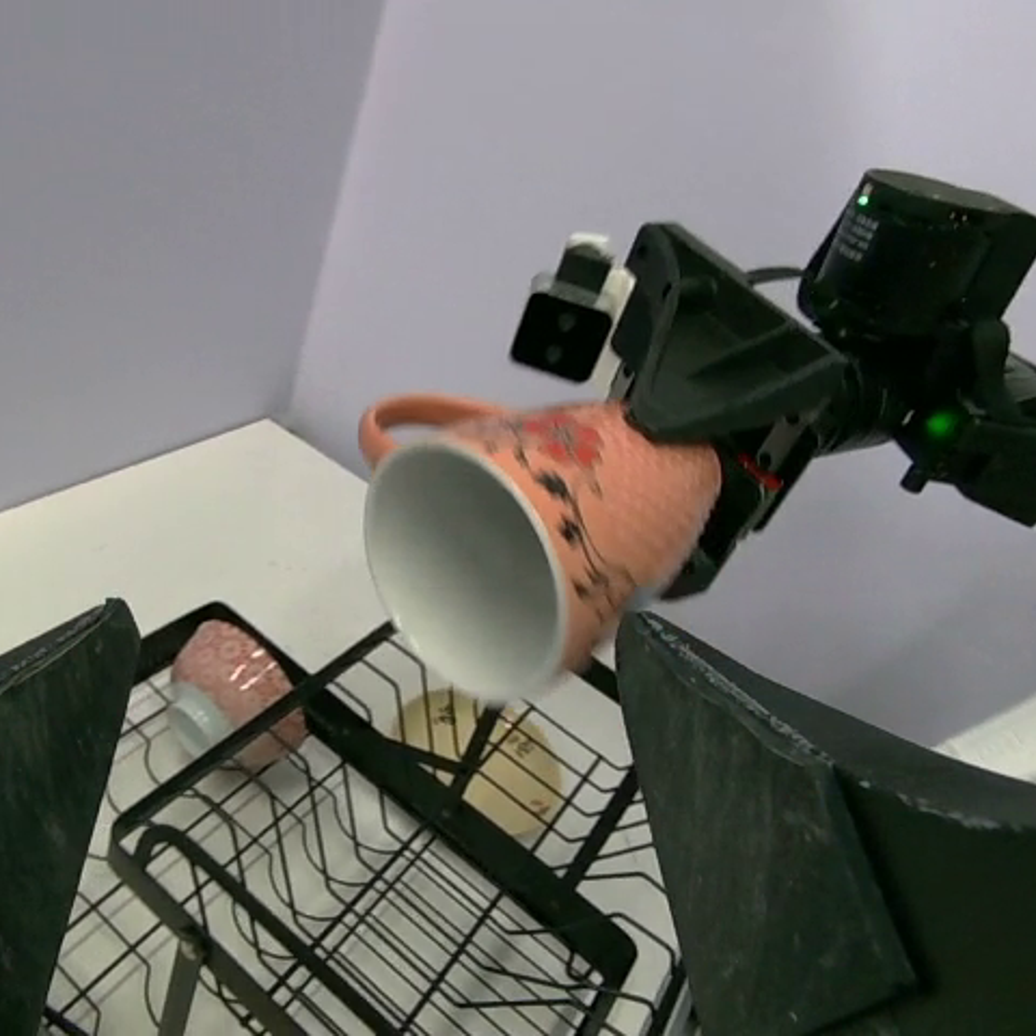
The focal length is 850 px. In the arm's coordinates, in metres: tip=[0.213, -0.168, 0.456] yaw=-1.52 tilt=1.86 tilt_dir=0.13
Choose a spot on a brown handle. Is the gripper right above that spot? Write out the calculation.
Brown handle: pixel (370, 432)
Going straight down, the gripper lands: below the picture
Error right in the picture ≈ 0.000 m
Error up in the picture ≈ 0.134 m
Picture right, in the arm's axes = (cos(yaw), sin(yaw)) = (cos(-1.52), sin(-1.52)) = (0.051, -0.999)
Picture up, in the arm's axes = (-sin(yaw), cos(yaw)) = (0.999, 0.051)
Move = error right · picture right + error up · picture up = 0.000 · (0.051, -0.999) + 0.134 · (0.999, 0.051) = (0.134, 0.007) m
New position = tip + move = (0.213, -0.168) + (0.134, 0.007) = (0.347, -0.161) m
Length of the move = √(0.134² + 0.007²) = 0.134 m
Lined up (within 0.02 m)? 0.134 ≥ 0.02, so no
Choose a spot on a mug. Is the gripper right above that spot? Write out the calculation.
Mug: pixel (508, 588)
Going straight down, the gripper lands: below the picture
Error right in the picture ≈ 0.047 m
Error up in the picture ≈ 0.082 m
Picture right, in the arm's axes = (cos(yaw), sin(yaw)) = (cos(-1.52), sin(-1.52)) = (0.051, -0.999)
Picture up, in the arm's axes = (-sin(yaw), cos(yaw)) = (0.999, 0.051)
Move = error right · picture right + error up · picture up = 0.047 · (0.051, -0.999) + 0.082 · (0.999, 0.051) = (0.084, -0.043) m
New position = tip + move = (0.213, -0.168) + (0.084, -0.043) = (0.297, -0.211) m
Length of the move = √(0.084² + (-0.043)²) = 0.094 m
Lined up (within 0.02 m)? 0.094 ≥ 0.02, so no
